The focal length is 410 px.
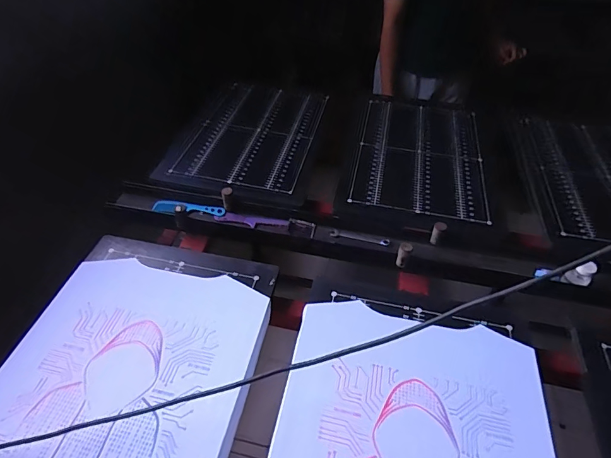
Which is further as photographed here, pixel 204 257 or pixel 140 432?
pixel 204 257

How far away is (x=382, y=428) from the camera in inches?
24.88

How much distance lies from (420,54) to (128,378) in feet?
5.084

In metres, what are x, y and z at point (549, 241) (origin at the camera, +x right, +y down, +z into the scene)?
(0.565, 0.030, 0.971)

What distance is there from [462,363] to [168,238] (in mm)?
778

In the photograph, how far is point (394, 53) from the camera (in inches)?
61.54

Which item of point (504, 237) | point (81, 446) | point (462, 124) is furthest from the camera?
point (462, 124)

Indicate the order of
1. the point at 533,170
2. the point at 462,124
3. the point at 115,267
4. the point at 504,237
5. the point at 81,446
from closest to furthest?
the point at 81,446 < the point at 115,267 < the point at 504,237 < the point at 533,170 < the point at 462,124

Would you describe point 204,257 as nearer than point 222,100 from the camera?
Yes

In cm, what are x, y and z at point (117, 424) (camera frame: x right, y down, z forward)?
(-28.7, 29.9, 62.0)

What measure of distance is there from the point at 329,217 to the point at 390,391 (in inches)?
16.64

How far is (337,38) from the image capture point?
65.09 inches

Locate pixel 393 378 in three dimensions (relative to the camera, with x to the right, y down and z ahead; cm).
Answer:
(14.6, 24.9, 68.8)

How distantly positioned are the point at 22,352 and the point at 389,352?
65.0 centimetres

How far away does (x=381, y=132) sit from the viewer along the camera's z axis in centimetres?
124.7

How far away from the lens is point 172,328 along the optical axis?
751mm

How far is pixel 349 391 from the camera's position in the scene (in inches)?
26.38

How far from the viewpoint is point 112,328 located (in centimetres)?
74.9

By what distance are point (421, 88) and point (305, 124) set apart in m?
0.623

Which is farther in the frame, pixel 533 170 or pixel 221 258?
pixel 533 170

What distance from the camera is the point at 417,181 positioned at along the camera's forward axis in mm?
1073

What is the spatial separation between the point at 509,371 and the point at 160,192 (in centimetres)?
86.2

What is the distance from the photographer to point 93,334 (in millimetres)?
743
